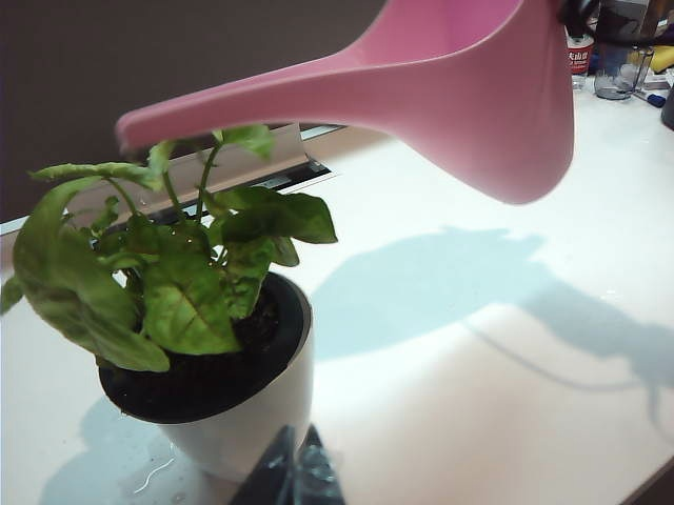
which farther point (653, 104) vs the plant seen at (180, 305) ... Point (653, 104)
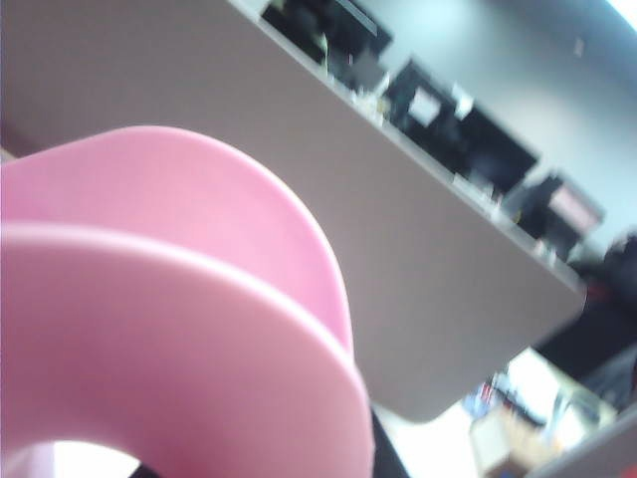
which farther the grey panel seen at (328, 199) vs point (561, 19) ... Point (561, 19)
